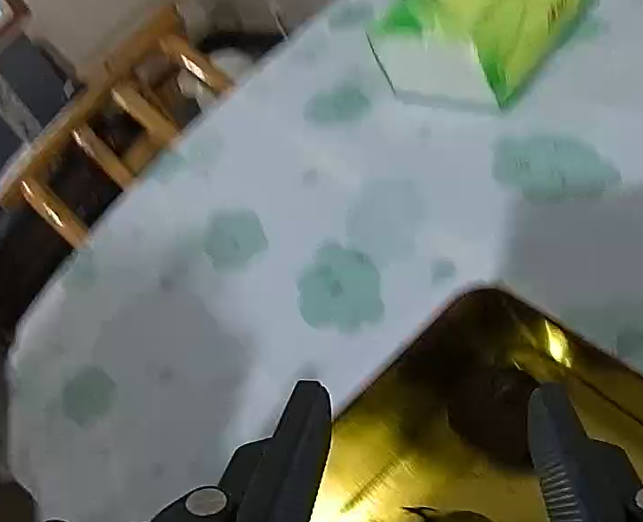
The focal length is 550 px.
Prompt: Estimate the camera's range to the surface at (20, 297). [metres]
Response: Maybe 2.035 metres.

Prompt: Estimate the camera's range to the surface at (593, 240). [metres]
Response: Maybe 0.208 metres.

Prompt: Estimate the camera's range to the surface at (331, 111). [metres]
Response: Maybe 0.388 metres.

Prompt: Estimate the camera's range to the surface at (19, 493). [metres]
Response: Maybe 0.109 metres.

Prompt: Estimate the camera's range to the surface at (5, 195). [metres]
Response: Maybe 0.730 metres.

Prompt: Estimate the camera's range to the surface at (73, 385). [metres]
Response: Maybe 0.364 metres.

